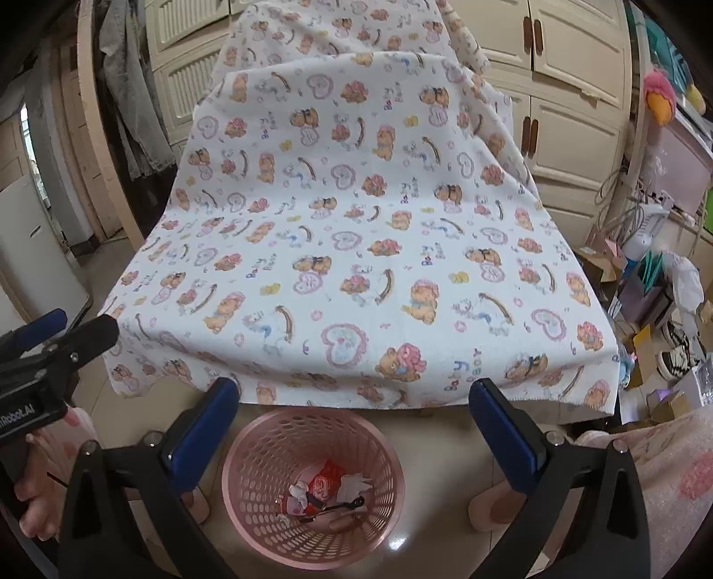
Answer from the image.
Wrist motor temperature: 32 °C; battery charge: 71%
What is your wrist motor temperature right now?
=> 32 °C
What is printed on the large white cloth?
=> It has a repeating print of small teddy bears, hearts and rainbows.
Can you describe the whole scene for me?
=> A large white printed cloth is draped over a surface in the middle of a cluttered room, with cream cabinets behind it. A pink basket holding a few small items sits on the tiled floor in front, and dark gripper parts with blue pads show at the edges. Boxes, shoes and other household items are piled on the right.
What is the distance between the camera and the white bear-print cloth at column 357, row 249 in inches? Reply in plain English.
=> Its depth is about 10.5 inches.
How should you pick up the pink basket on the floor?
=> Grip it by its rim and keep it upright so the things inside don't spill out.
